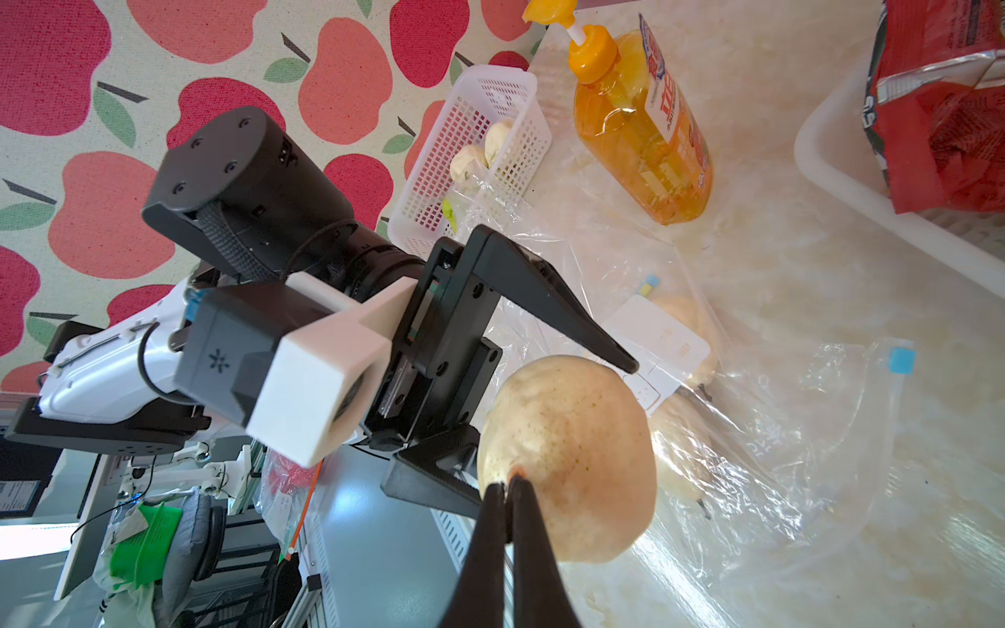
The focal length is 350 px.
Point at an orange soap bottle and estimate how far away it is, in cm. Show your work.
Position in the image: (636, 127)
Edges: (576, 127), (672, 80)
Span in the image = √((672 - 576)² + (127 - 80)²) = 107 px
Actual span ≈ 9.1 cm
Depth = focal length × actual span / span in the image = 350 × 9.1 / 107 = 29.8 cm
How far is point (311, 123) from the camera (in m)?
0.596
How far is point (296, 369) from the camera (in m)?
0.084
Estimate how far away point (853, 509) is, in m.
0.270
